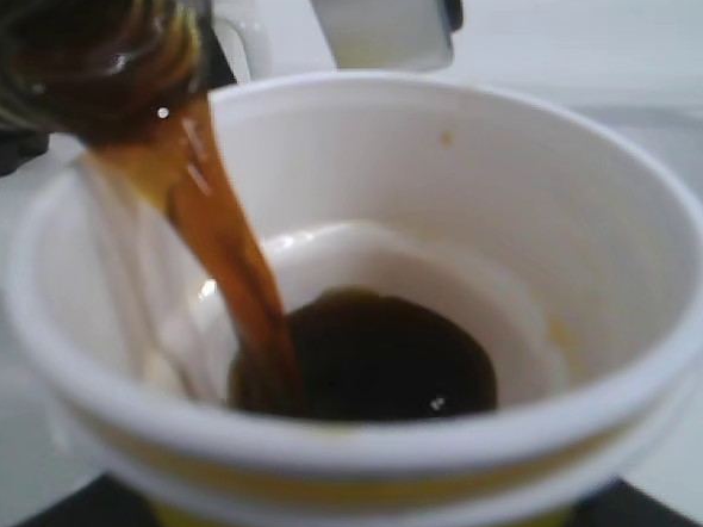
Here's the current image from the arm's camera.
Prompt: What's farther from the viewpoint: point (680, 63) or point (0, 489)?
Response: point (680, 63)

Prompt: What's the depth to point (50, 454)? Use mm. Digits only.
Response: 169

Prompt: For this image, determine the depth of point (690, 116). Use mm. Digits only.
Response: 314

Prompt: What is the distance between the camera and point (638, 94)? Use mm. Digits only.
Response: 335

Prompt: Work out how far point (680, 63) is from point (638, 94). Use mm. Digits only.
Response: 56

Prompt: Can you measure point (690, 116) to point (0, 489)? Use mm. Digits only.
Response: 344

